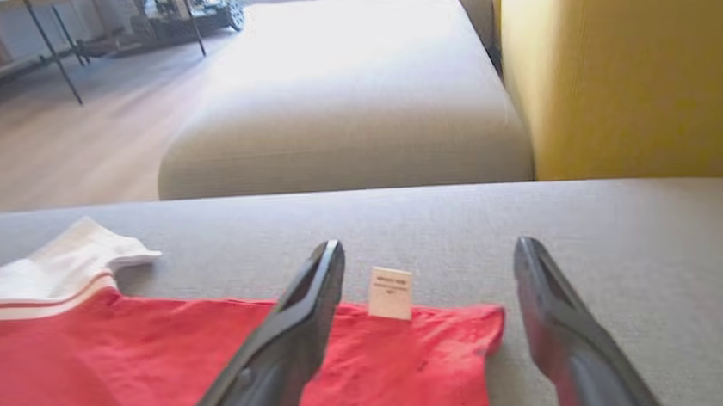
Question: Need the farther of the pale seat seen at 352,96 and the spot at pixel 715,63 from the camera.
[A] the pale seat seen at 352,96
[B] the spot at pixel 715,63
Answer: A

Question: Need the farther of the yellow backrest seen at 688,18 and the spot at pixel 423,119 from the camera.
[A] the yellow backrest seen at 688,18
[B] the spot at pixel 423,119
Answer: B

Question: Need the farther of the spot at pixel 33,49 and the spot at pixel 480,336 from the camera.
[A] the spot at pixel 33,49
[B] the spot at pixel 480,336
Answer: A

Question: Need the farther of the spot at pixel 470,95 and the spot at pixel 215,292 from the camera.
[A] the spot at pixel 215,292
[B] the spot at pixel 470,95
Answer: B

